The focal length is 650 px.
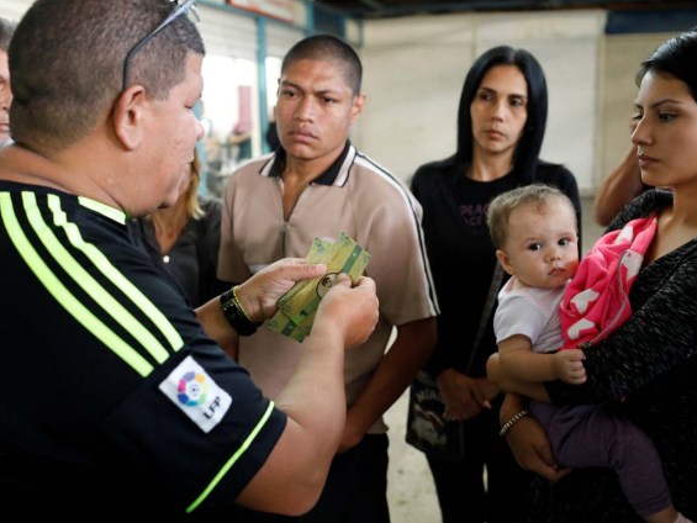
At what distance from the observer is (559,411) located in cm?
163

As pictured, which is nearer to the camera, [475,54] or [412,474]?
[412,474]

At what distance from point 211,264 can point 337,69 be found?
3.39 feet

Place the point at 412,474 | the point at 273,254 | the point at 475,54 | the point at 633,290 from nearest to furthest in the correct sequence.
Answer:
the point at 633,290 < the point at 273,254 < the point at 412,474 < the point at 475,54

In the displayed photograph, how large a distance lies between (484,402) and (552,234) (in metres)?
0.64

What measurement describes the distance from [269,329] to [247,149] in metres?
6.83

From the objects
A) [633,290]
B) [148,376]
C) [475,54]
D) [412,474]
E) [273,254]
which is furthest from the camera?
[475,54]

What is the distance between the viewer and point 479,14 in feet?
40.0

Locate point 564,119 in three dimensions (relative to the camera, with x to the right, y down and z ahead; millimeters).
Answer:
(4015, -2650, 12031)

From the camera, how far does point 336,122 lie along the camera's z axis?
80.5 inches

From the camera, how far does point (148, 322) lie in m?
0.90

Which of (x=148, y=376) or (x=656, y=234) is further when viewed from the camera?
(x=656, y=234)

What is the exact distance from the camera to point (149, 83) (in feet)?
3.42

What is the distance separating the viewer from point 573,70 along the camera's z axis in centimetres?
1189

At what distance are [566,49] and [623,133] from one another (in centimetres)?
186

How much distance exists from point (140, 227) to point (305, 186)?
0.89 metres

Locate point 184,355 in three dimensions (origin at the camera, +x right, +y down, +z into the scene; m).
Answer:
(-0.23, 0.13, 0.92)

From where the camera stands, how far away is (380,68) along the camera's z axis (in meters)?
12.6

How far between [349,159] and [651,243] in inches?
36.0

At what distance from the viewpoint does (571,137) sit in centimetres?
1208

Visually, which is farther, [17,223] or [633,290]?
[633,290]

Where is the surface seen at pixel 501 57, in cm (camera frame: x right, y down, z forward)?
(55, -74, 234)

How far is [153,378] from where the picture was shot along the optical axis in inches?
34.6
